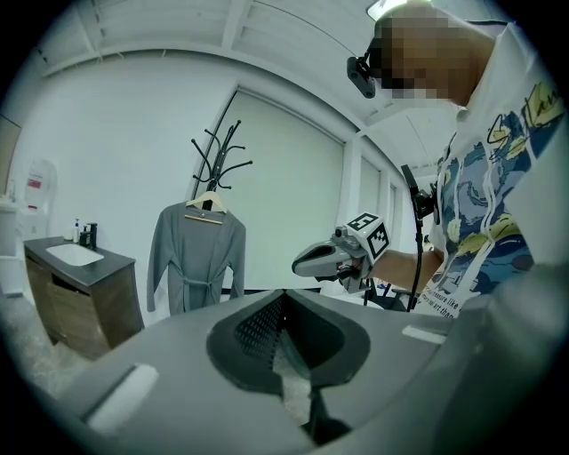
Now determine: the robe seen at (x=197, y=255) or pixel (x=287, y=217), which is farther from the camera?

Pixel (x=287, y=217)

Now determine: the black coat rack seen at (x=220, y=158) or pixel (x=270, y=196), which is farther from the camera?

Pixel (x=270, y=196)

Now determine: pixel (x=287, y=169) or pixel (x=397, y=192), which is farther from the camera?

Pixel (x=397, y=192)

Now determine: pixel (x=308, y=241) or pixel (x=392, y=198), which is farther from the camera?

Pixel (x=392, y=198)

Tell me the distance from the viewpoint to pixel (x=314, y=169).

Roughly 146 cm

